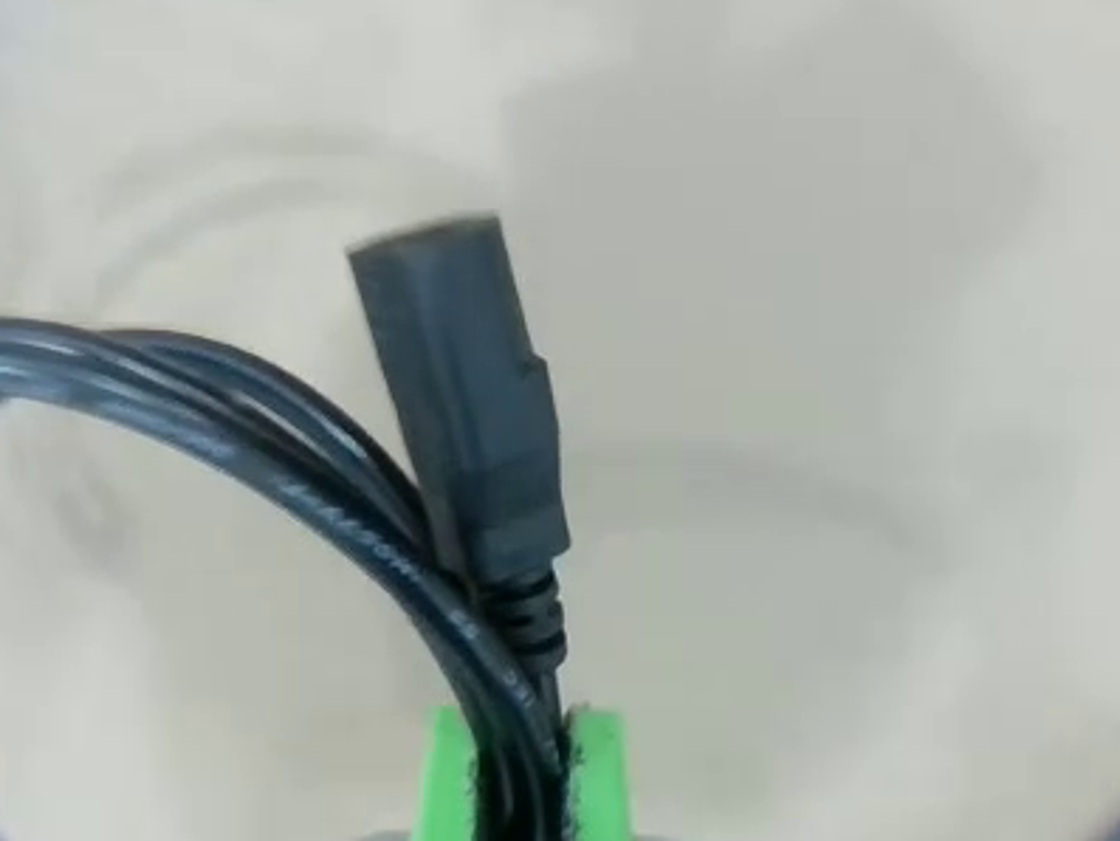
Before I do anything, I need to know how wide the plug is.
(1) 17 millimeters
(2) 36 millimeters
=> 1
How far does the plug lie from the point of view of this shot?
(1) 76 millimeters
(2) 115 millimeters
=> 2
